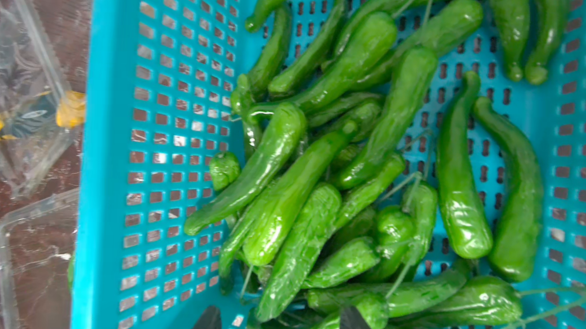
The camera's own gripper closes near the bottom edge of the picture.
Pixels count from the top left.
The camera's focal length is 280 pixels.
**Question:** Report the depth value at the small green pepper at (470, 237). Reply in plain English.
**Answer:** Roughly 6.0 inches from the viewpoint.

